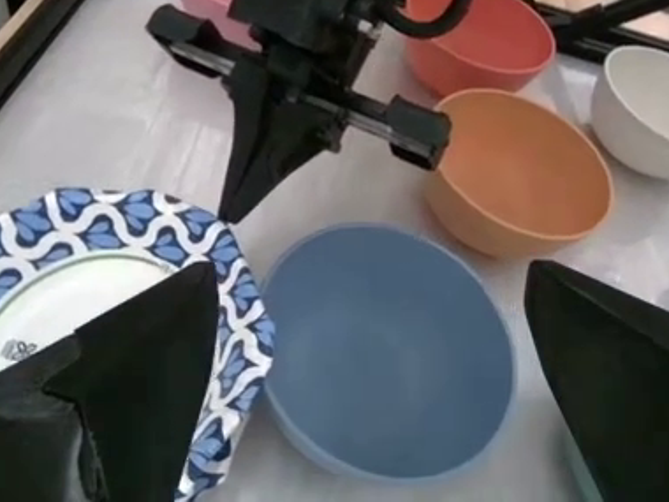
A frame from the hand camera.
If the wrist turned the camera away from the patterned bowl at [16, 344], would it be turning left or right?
Right.
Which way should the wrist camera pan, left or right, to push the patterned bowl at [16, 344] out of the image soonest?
Right.
